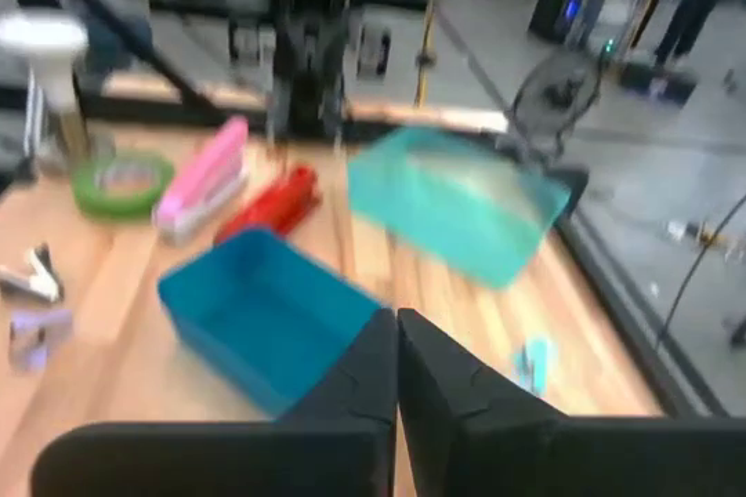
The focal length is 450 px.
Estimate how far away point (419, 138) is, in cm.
69.9
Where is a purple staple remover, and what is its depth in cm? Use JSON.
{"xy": [37, 329], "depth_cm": 38.0}
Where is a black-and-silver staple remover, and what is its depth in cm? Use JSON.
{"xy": [37, 285], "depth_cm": 42.7}
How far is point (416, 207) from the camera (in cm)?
54.0
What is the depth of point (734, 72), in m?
4.307
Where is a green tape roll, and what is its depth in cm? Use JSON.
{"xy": [118, 185], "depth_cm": 54.3}
